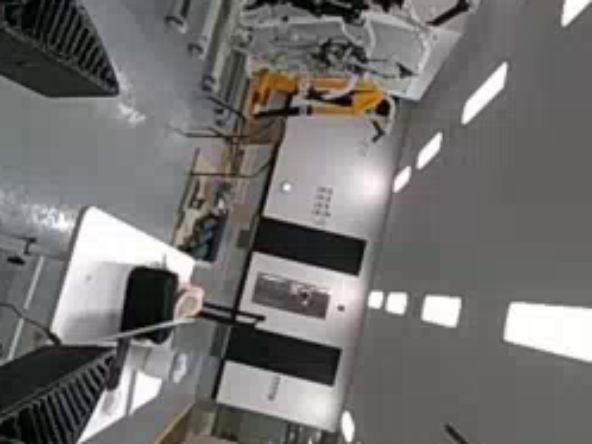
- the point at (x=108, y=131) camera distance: 2.76 metres
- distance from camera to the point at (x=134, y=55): 2.83 metres
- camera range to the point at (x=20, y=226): 2.14 metres
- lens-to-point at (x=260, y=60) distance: 5.30 metres
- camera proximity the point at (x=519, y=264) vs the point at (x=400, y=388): The point at (x=519, y=264)
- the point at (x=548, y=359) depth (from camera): 2.97 metres
